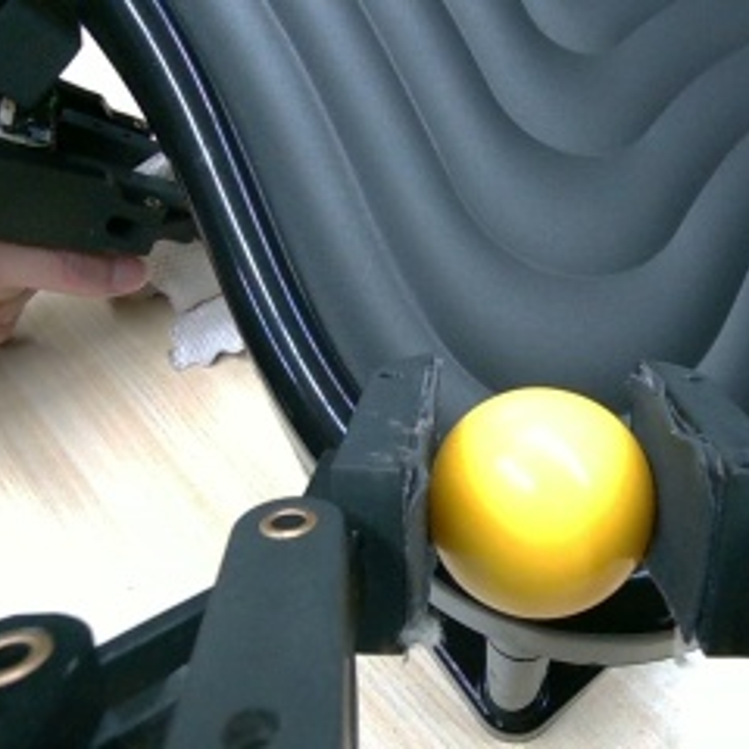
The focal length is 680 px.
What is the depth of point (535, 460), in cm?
8.8
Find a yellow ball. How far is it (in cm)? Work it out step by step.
Location: (541, 504)
Endpoints: (543, 388), (543, 619)
Span in pixels = 619 - 388 = 231 px
True span ≈ 3.1 cm
Distance from the camera = focal length * true span / span in pixels = 680 * 3.1 / 231 = 9.1 cm
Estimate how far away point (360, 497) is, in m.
0.07
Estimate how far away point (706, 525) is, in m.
0.08
